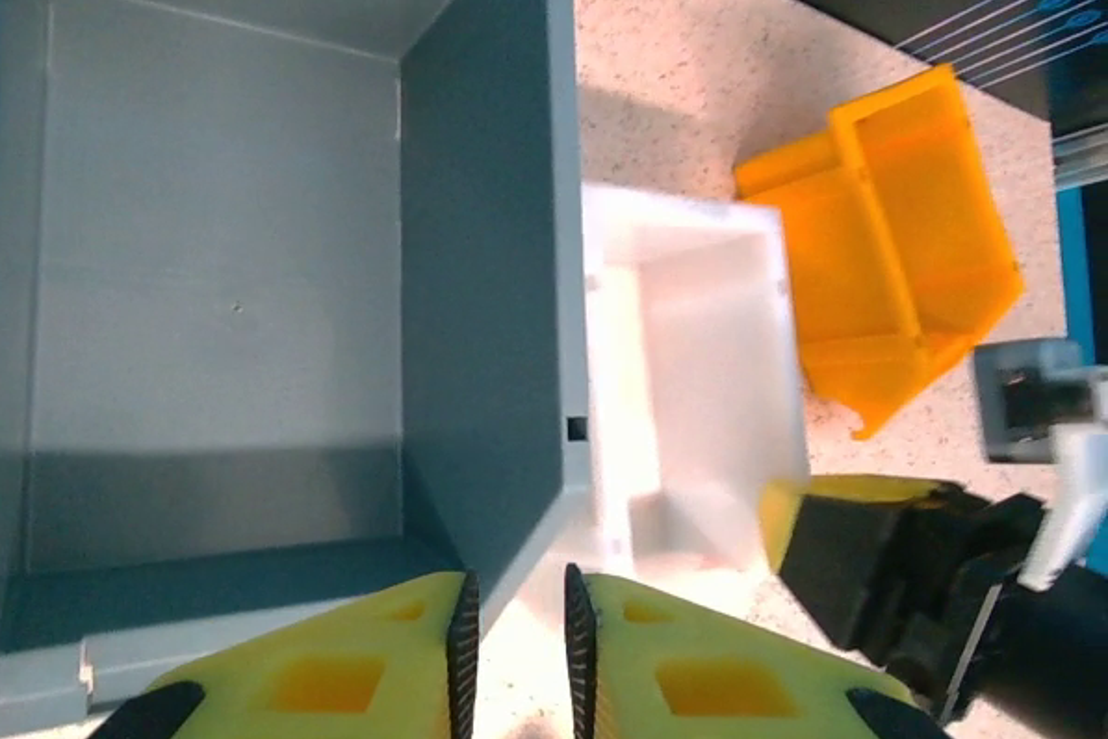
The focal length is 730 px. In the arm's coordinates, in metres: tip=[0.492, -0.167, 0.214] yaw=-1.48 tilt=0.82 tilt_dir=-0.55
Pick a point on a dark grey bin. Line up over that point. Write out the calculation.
Dark grey bin: pixel (251, 309)
Spot straight below the gripper: (232, 509)
Error right in the image ≈ 0.002 m
Error up in the image ≈ 0.073 m
Image right, in the arm's axes = (cos(yaw), sin(yaw)) = (cos(-1.48), sin(-1.48)) = (0.091, -0.996)
Image up, in the arm's axes = (-sin(yaw), cos(yaw)) = (0.996, 0.091)
Move = error right · image right + error up · image up = 0.002 · (0.091, -0.996) + 0.073 · (0.996, 0.091) = (0.073, 0.005) m
Goal = tip + move = (0.492, -0.167) + (0.073, 0.005) = (0.565, -0.162) m
Length of the move = √(0.073² + 0.005²) = 0.073 m
Lined up to begin with (within 0.02 m)? 0.073 ≥ 0.02, so no
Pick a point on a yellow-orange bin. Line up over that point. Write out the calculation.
Yellow-orange bin: pixel (925, 281)
Spot straight below the gripper: (232, 509)
Error right in the image ≈ 0.398 m
Error up in the image ≈ 0.129 m
Image right, in the arm's axes = (cos(yaw), sin(yaw)) = (cos(-1.48), sin(-1.48)) = (0.091, -0.996)
Image up, in the arm's axes = (-sin(yaw), cos(yaw)) = (0.996, 0.091)
Move = error right · image right + error up · image up = 0.398 · (0.091, -0.996) + 0.129 · (0.996, 0.091) = (0.165, -0.385) m
Goal = tip + move = (0.492, -0.167) + (0.165, -0.385) = (0.657, -0.552) m
Length of the move = √(0.165² + (-0.385)²) = 0.419 m
Lined up to begin with (within 0.02 m)? 0.419 ≥ 0.02, so no
